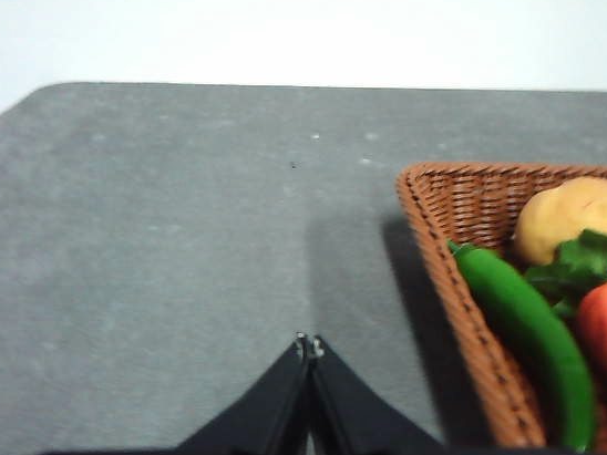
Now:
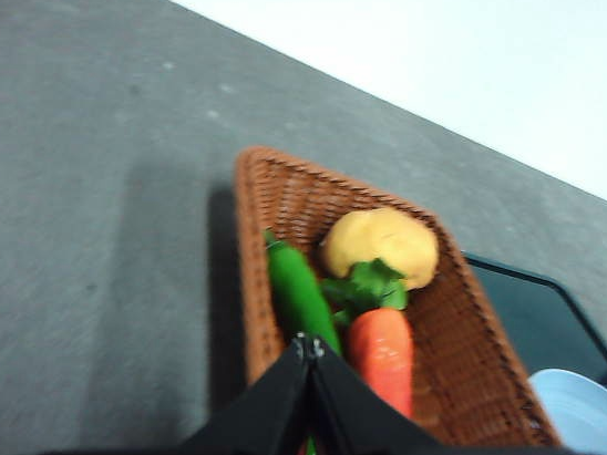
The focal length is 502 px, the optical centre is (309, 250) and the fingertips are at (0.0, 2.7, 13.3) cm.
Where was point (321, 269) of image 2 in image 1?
[522, 263]
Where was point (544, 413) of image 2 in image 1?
out of view
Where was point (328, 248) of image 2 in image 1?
[521, 238]
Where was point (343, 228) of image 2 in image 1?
[532, 212]
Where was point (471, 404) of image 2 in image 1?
out of view
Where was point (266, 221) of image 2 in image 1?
[445, 234]
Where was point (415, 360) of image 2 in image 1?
out of view
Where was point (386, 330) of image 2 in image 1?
out of view
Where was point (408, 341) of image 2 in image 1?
out of view
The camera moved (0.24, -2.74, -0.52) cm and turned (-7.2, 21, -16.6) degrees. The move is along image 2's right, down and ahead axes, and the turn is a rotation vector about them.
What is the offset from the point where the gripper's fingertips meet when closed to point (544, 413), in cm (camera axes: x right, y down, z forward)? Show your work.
In image 1: out of view, so can't triangulate
Depth ≈ 30.4 cm
Right of the camera = (x − centre x) × depth / focal length = (544 − 309) × 30.4 / 502 = 14.2 cm
Down from the camera = (y − centre y) × depth / focal length = (413 − 250) × 30.4 / 502 = 9.9 cm
From the fingertips = (right, down, depth) − fingertips = (14.2, 9.9, 30.4) − (0.0, 2.7, 13.3) = (14.2, 7.2, 17.1) cm
Would the fingertips close on that exact spot? no
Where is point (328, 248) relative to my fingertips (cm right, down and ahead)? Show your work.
In image 1: (521, 238)
Lens distortion: small
With the camera's turn undone = (521, 238) rotated by (7.2, -21, 16.6) degrees = (332, 209)
Parallax in y = 209 − 248 = -39 px
Pixels from centre = 209 − 250 = -41 px
Depth = (focal length × move down − pixels from centre × move ahead) / parallax = (502 × (-2.74) − (-41) × (-0.52)) / (-39) = (-1375.48 − 21.32) / (-39) = -1396.8 / (-39) = 35.8 cm
Right of the camera = (x − centre x) × depth / focal length = (328 − 309) × 35.8 / 502 = 1.4 cm
Down from the camera = (y − centre y) × depth / focal length = (248 − 250) × 35.8 / 502 = -0.1 cm
From the fingertips = (right, down, depth) − fingertips = (1.4, -0.1, 35.8) − (0.0, 2.7, 13.3) = (1.4, -2.8, 22.5) cm
Would the fingertips close on that exact spot? no
